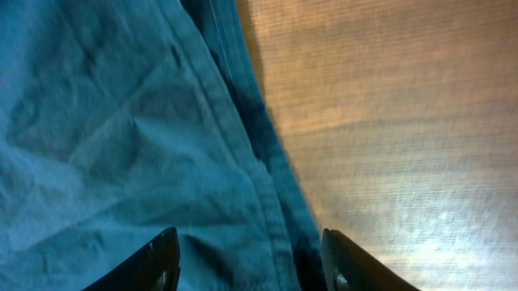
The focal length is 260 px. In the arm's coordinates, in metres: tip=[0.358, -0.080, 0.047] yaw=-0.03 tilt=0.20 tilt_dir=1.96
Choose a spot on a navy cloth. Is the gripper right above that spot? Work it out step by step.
Navy cloth: at (141, 149)
Where the gripper would land: (265, 184)
Gap right in the picture ≈ -0.072 m
Gap up in the picture ≈ 0.018 m
Picture right, in the arm's axes = (cos(yaw), sin(yaw)) = (cos(-0.03), sin(-0.03)) = (1.000, -0.030)
Picture up, in the arm's axes = (-sin(yaw), cos(yaw)) = (0.030, 1.000)
Move = gap right · picture right + gap up · picture up = -0.072 · (1.000, -0.030) + 0.018 · (0.030, 1.000) = (-0.071, 0.020) m
Target = tip + move = (0.358, -0.080) + (-0.071, 0.020) = (0.287, -0.060) m
Length of the move = √((-0.071)² + 0.020²) = 0.074 m
Lined up (within 0.02 m)? 0.074 ≥ 0.02, so no
